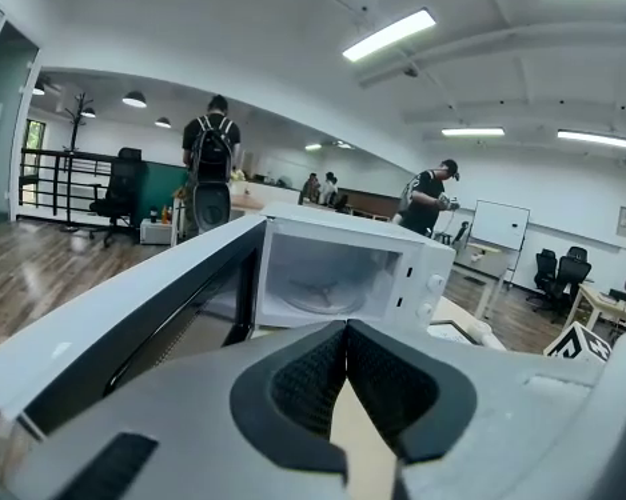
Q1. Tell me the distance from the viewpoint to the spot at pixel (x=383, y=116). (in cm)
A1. ~364.6 centimetres.

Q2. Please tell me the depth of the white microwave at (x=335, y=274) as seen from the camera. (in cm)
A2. ~64.1 centimetres.

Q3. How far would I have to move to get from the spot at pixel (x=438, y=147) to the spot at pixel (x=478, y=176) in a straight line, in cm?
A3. ~137.7 centimetres.

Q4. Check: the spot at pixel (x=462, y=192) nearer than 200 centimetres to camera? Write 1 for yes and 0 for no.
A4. 0

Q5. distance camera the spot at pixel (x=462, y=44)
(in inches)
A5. ~52.6 inches.

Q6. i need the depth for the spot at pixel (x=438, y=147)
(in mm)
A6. ~4222 millimetres.

